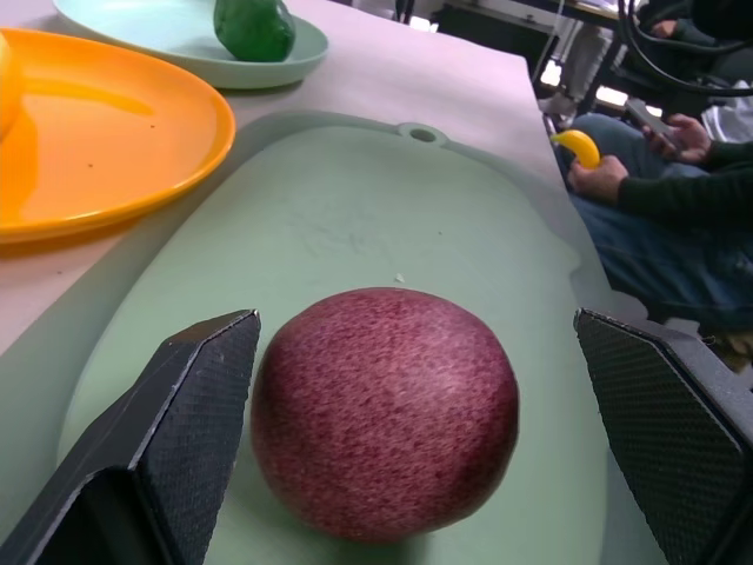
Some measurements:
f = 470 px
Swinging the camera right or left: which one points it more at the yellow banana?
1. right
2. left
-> 1
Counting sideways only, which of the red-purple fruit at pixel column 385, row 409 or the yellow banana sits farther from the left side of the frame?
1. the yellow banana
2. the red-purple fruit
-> 1
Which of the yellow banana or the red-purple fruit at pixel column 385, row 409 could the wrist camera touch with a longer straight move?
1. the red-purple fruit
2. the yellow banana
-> 2
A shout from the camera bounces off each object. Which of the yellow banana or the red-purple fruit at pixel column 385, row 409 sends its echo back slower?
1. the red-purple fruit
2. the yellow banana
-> 2
